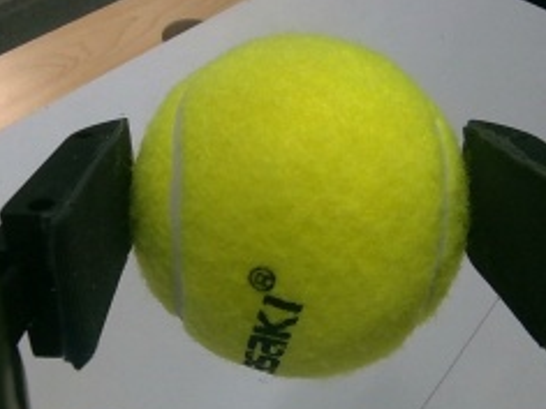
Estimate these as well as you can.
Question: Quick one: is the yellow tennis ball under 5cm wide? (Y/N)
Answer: N

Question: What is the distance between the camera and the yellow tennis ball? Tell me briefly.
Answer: Looks like 8.4cm.

